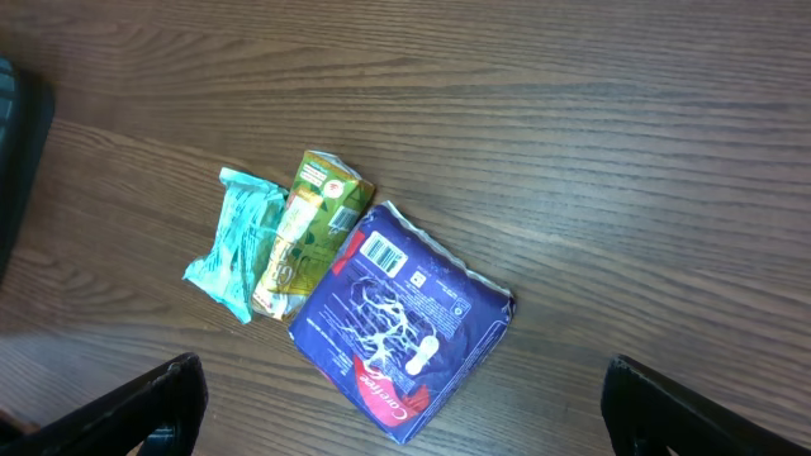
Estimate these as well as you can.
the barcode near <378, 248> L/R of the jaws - Left.
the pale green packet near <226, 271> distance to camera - 0.357 metres.
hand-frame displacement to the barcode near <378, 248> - Left 0.018 metres / down 0.065 metres / forward 0.188 metres.
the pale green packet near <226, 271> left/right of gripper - Left.
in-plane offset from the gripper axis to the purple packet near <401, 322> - Left 0.002 metres / down 0.105 metres.
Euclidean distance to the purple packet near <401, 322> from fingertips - 0.188 metres.
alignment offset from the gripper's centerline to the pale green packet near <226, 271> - Left 0.154 metres / down 0.113 metres.
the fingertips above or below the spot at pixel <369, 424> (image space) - Above.
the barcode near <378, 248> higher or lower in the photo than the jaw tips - Higher.
